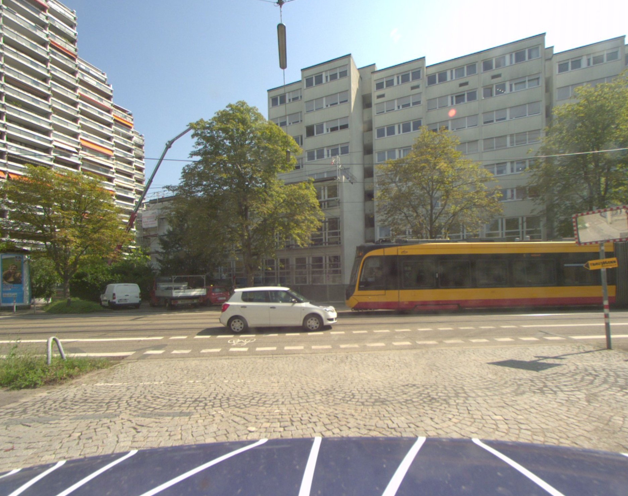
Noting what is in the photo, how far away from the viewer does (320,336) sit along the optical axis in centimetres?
951

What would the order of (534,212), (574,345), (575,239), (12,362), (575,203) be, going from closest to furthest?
(12,362), (575,239), (574,345), (575,203), (534,212)

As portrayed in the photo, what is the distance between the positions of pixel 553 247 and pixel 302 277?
70.2 ft

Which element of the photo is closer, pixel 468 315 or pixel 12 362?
pixel 12 362

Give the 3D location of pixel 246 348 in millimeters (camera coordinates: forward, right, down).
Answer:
(8217, -1855, 2789)

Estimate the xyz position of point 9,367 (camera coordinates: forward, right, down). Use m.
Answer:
(4.95, -5.05, 1.98)

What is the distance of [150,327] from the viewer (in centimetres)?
1227

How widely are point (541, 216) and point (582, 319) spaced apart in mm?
18794

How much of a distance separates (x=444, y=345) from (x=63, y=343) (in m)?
11.4

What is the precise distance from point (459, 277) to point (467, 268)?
2.96 meters

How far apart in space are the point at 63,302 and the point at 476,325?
25.6 metres

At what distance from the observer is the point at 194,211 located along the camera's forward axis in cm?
1902

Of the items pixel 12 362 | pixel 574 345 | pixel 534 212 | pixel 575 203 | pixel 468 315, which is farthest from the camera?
pixel 534 212

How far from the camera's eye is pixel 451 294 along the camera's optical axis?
13.7 meters

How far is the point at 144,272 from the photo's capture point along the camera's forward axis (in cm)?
2947

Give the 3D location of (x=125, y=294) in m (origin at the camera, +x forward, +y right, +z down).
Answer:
(20.27, -12.52, 3.17)

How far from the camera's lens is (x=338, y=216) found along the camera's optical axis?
1181 inches

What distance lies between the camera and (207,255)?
79.4 feet

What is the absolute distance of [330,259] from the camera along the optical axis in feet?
116

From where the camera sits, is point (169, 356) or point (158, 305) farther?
point (158, 305)

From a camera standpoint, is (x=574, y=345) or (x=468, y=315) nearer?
(x=574, y=345)

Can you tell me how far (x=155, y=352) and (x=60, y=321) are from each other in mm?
11188

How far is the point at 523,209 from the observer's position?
103 ft
